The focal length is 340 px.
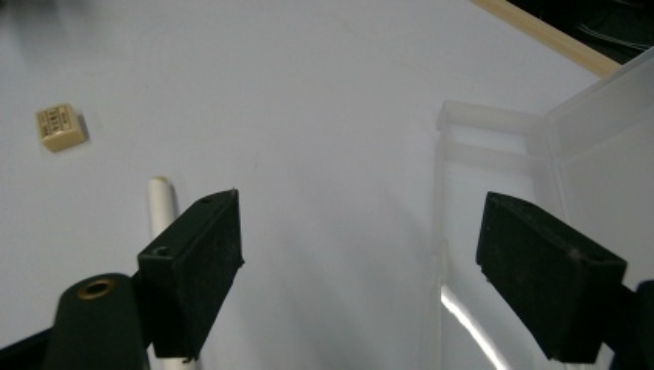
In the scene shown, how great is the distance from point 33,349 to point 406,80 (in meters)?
0.288

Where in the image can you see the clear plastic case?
(542, 176)

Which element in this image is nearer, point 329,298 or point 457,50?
point 329,298

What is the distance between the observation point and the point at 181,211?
0.692 feet

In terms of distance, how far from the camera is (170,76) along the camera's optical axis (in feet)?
0.937

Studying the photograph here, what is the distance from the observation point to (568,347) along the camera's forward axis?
68mm

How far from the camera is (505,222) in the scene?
3.41 inches

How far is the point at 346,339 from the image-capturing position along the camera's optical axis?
172 mm

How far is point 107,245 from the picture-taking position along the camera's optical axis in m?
0.197

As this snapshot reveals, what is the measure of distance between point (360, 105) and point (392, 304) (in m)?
0.157

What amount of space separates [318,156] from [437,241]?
9.8 centimetres

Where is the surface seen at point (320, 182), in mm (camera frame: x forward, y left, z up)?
(227, 4, 1)

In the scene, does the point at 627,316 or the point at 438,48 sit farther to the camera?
the point at 438,48

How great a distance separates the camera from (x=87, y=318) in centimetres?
5.4

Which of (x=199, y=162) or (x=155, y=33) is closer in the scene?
(x=199, y=162)

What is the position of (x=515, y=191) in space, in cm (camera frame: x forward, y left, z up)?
(22.7, -12.9, -0.5)

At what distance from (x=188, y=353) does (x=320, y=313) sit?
4.64 inches

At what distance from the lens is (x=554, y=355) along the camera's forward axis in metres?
0.071
